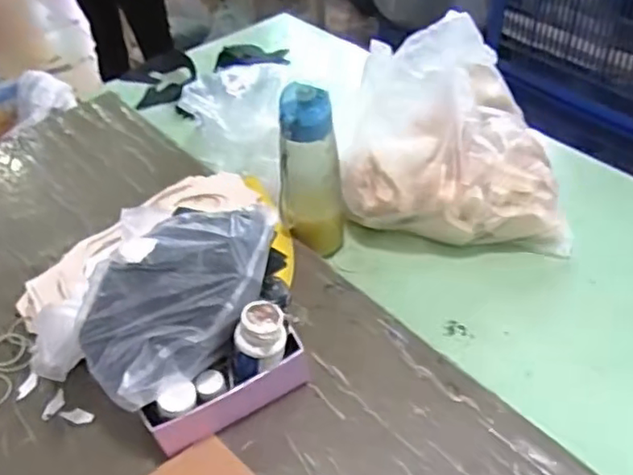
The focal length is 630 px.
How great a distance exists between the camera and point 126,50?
2.064 metres

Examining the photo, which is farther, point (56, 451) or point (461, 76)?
point (461, 76)

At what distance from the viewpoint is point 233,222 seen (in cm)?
63.1

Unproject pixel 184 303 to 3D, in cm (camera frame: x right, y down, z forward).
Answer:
(-12.5, 6.3, 59.9)

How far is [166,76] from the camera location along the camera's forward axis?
125.3 centimetres

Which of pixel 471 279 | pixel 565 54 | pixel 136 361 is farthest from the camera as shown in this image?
pixel 565 54

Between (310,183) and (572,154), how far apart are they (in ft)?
1.389

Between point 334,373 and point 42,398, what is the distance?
12.82 inches

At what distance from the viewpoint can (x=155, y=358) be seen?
59.5 centimetres

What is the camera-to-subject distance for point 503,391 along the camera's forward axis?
0.704m

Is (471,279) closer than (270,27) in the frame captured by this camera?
Yes

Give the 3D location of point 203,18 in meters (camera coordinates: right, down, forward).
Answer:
(-0.473, -0.914, 2.640)

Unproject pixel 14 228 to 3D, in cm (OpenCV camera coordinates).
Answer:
(-42.8, -1.3, 89.4)

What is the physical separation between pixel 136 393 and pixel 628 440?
0.496m

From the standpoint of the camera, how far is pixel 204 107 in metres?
0.950

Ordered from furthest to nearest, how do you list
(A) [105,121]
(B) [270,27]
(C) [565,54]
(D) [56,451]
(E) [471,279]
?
(C) [565,54], (B) [270,27], (A) [105,121], (E) [471,279], (D) [56,451]

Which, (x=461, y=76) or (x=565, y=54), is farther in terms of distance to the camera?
(x=565, y=54)

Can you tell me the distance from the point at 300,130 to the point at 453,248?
0.276 metres

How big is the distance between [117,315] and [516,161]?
538 millimetres

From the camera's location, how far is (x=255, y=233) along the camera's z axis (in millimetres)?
633

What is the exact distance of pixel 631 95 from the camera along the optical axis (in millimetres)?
1547

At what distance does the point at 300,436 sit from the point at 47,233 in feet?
1.602

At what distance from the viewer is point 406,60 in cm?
83.0
